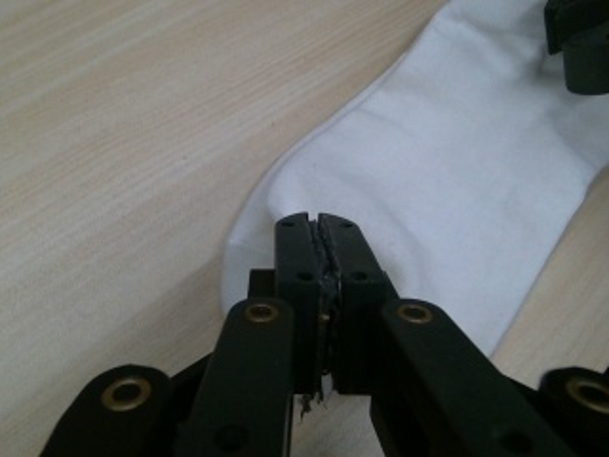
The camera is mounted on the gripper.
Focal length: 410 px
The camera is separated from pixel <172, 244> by 12.3 centimetres.
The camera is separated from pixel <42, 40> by 14.1 centimetres.
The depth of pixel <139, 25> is 15.3 centimetres.
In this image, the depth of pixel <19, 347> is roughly 10.3 centimetres.
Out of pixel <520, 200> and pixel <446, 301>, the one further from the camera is pixel <520, 200>.
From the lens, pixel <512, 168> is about 15.8 centimetres away.
